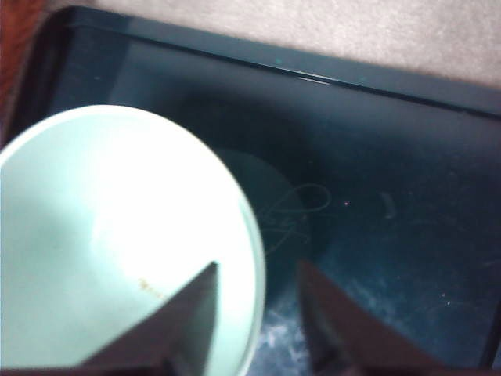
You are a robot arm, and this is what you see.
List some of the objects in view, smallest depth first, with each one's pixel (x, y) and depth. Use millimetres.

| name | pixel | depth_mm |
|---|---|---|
| black tray | [388, 181] | 152 |
| white bowl | [107, 211] | 169 |

